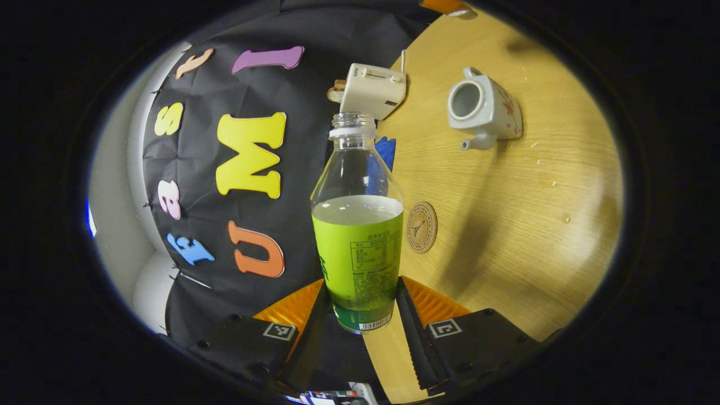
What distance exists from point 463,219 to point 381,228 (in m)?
0.162

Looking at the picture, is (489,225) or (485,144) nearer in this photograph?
(485,144)

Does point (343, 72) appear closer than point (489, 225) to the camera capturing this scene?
No

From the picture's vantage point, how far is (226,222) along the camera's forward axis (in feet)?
2.028

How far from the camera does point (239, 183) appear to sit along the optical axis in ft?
1.831

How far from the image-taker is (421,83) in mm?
296

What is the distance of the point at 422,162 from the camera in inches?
12.24

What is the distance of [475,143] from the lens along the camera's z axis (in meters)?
0.129

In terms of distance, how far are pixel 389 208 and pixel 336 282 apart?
6.4cm

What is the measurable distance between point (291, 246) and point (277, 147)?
42.9 centimetres

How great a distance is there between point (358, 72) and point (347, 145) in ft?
1.205

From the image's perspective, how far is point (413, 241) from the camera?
317 millimetres

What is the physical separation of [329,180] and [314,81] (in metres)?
0.634

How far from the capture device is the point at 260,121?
1.629 ft

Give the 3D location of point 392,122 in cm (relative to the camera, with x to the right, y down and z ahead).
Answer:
(9.2, -26.6, 45.1)

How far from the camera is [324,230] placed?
0.328 ft

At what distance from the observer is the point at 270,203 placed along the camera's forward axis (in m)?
0.610

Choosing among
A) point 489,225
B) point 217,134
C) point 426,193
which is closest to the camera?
point 489,225

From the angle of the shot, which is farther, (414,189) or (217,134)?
(217,134)

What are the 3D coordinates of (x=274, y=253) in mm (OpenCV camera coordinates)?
(-360, 224, 670)

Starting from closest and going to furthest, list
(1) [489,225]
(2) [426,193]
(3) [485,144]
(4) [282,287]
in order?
1. (3) [485,144]
2. (1) [489,225]
3. (2) [426,193]
4. (4) [282,287]

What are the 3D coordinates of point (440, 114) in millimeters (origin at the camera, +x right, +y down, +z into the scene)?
(139, -180, 251)

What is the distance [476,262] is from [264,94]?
774mm
